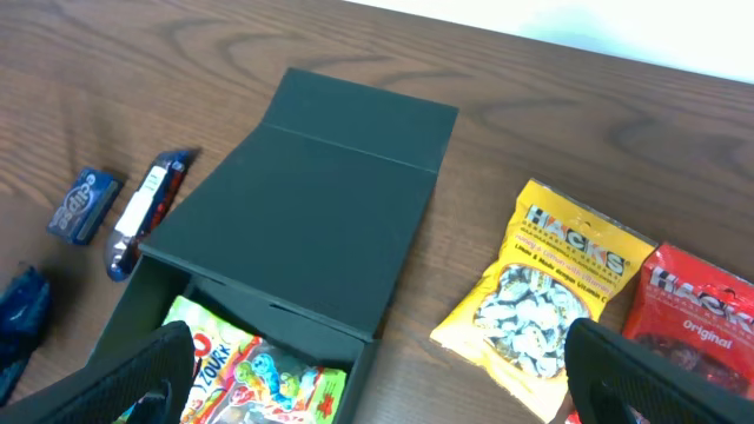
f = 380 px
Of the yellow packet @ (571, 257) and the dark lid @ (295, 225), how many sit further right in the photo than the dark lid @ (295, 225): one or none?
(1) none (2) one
(2) one

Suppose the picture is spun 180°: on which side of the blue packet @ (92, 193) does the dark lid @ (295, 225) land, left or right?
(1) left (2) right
(1) left

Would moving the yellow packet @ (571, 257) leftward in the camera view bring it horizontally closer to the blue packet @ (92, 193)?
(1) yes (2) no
(1) yes

